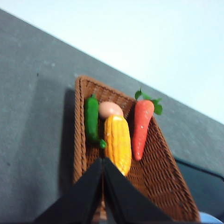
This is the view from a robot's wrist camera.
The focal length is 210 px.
**Question:** Tell me if the green pepper at pixel (x=91, y=120) is beyond 78 centimetres from the camera. (Y/N)
**Answer:** N

**Question:** Is it more than 5 centimetres from the camera to point (x=112, y=216)? (Y/N)
**Answer:** Y

**Question:** What's the distance between the green pepper at pixel (x=91, y=120) and the yellow-orange corn at pixel (x=117, y=144), in centimeters?
**Answer:** about 7.0 centimetres

**Question:** How much distance separates the camera from the brown wicker basket at pixel (x=162, y=179), in centimeters?
**Answer:** about 36.8 centimetres

**Question:** Depth of point (x=193, y=192) from the viewer, in centimeters?
**Answer:** about 46.5 centimetres

